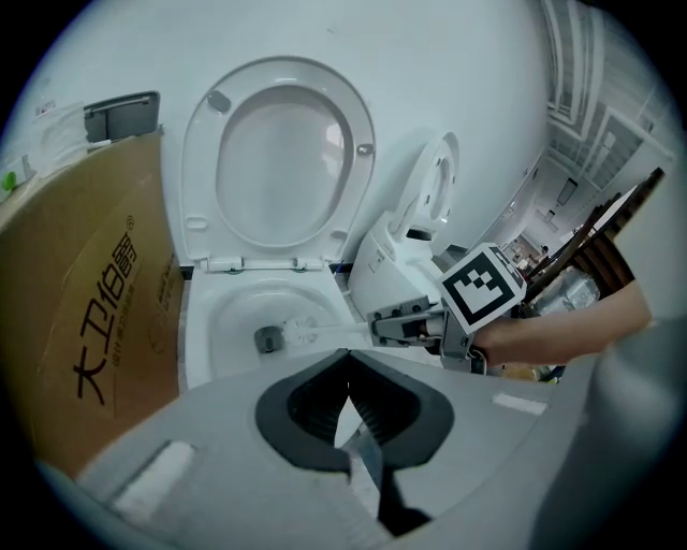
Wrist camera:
From the viewpoint of this photo, the spot at <428, 239> is 867 mm away.
The camera is separated from the spot at <319, 200> by 322 mm.
The distance between the lens and the spot at <382, 183> is 703 mm.
The photo places the spot at <238, 138> at a depth of 180 mm.
From the viewpoint of this photo, the spot at <391, 181> is 711 mm away.
The real-world distance between the spot at <336, 256> and the spot at <476, 211> is approximately 1727 mm.
Between the spot at <391, 181> and the spot at <238, 138>, the distance is 698 mm.
